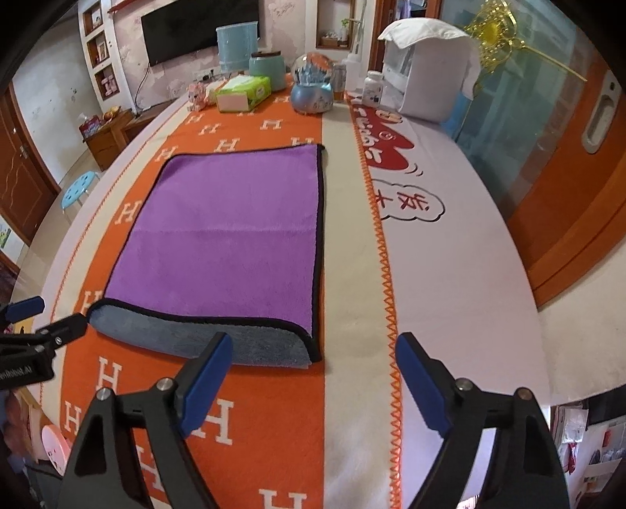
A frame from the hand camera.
The z-distance from the camera to the towel @ <227, 243> is 27.7 centimetres.
The z-distance from the camera to the spot at <361, 365> is 21.4 centimetres.
The z-distance from the camera to the spot at <316, 408> is 19.3 centimetres.
